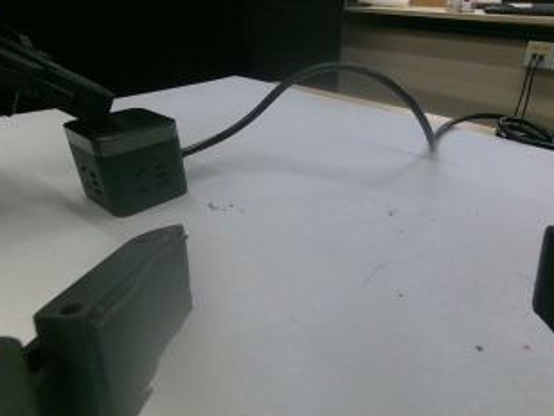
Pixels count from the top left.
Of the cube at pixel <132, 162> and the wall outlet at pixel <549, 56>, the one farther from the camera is the wall outlet.
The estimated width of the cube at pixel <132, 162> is 71 mm.
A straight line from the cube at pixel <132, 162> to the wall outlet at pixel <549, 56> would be 1352 mm long.
